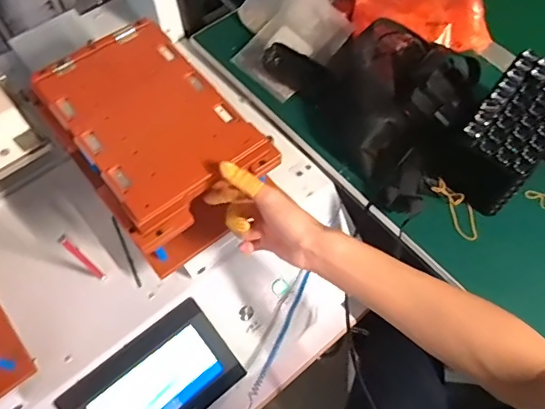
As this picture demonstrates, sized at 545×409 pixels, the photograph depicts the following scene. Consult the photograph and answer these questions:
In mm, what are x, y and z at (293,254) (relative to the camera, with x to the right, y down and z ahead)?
(22, 53, 506)

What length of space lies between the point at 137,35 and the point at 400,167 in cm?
38.3

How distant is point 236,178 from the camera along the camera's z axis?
1.663 ft

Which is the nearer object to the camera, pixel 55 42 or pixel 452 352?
pixel 452 352

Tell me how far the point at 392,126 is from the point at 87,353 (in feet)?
1.614

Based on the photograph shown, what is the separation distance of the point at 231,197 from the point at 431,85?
327mm

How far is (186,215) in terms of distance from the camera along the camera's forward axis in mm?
540

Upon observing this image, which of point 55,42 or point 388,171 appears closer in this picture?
point 388,171

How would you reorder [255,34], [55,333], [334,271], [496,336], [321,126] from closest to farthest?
1. [496,336]
2. [334,271]
3. [55,333]
4. [321,126]
5. [255,34]

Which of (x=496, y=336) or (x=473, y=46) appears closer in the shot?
(x=496, y=336)

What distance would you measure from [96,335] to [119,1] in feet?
1.929

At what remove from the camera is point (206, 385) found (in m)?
0.663

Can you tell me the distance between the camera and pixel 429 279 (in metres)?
0.474

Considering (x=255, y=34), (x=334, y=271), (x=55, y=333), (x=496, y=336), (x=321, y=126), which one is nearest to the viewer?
(x=496, y=336)

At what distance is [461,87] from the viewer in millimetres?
770

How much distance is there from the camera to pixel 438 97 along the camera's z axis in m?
0.659

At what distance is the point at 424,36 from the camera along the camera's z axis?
0.770 meters

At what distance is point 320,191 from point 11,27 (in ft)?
3.796

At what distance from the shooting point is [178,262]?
61.0 cm

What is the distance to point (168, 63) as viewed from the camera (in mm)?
593

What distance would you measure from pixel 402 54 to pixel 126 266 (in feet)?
1.727

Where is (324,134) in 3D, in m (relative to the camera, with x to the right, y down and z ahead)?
(0.079, -0.104, 0.719)

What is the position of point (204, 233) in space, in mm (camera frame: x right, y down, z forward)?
(-84, 36, 607)
